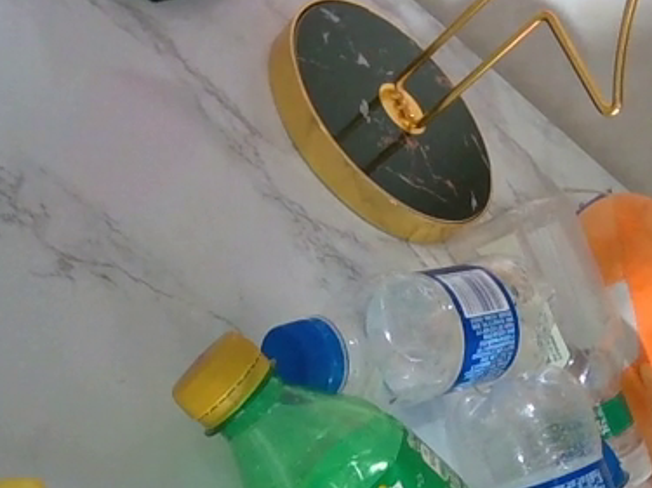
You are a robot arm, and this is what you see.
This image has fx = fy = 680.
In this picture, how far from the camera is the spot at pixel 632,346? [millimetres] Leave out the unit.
375

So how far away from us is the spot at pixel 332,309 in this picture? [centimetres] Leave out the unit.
31.1

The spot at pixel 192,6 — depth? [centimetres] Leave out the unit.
35.6

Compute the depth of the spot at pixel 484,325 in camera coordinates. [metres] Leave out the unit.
0.281

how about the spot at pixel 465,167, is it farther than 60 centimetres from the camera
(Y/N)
N.

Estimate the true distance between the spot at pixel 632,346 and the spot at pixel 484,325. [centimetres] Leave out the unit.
14.6

